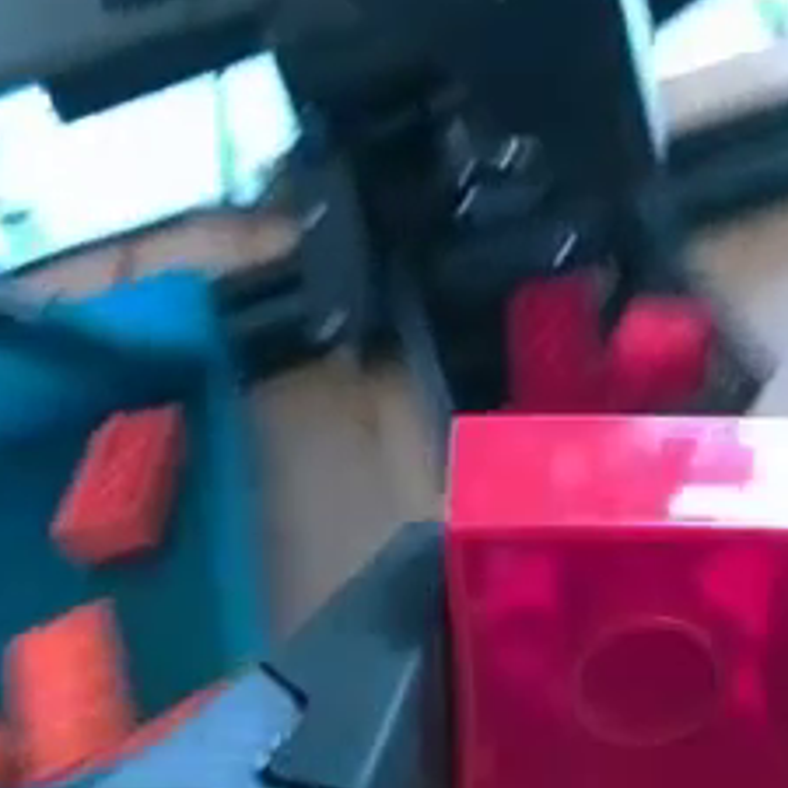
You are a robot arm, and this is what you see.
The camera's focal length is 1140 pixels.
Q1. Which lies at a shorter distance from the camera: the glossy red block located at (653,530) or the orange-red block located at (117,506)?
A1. glossy red block

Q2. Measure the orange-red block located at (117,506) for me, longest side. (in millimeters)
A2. 71

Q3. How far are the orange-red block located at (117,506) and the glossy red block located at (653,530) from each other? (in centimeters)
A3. 39.4

